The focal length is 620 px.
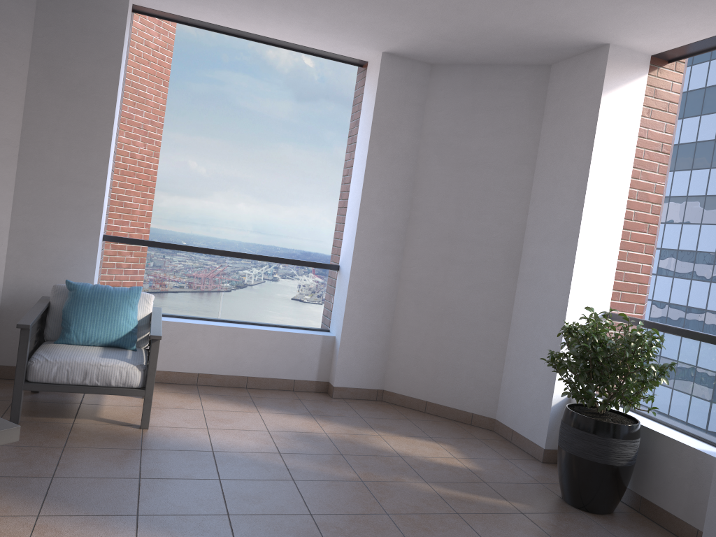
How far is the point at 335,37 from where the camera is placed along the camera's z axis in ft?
16.0

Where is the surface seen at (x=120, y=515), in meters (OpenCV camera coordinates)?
(-1.05, 1.09, 2.73)

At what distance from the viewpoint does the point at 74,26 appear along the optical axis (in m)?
4.37

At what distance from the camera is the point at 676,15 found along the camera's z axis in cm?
359

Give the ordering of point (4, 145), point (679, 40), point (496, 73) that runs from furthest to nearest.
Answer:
point (496, 73) > point (4, 145) > point (679, 40)

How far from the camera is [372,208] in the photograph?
204 inches

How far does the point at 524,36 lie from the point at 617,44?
61cm

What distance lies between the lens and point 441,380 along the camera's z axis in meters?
5.13

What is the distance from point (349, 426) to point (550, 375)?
1.47 m

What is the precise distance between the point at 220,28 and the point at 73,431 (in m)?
3.30

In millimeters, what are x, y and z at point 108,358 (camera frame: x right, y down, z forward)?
(-1542, 554, 3824)

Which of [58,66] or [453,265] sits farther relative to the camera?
[453,265]

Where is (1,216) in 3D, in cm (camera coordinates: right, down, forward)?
(-247, -36, 429)

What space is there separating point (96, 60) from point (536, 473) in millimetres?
4173

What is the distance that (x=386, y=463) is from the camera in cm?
386

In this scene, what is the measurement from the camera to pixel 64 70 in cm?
438

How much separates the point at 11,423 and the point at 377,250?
3320mm

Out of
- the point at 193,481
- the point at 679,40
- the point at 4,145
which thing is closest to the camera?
the point at 193,481

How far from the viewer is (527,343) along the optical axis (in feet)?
15.2

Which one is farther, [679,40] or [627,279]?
[627,279]

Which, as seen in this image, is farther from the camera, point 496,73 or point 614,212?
point 496,73

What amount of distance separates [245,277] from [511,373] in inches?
90.7

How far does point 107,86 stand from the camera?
4.47m
